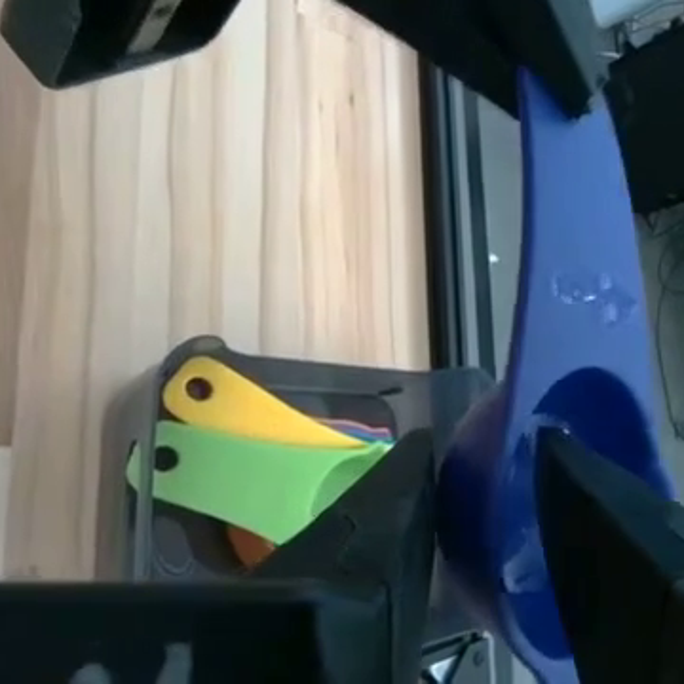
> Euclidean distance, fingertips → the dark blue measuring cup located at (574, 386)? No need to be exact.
Roughly 2 centimetres.
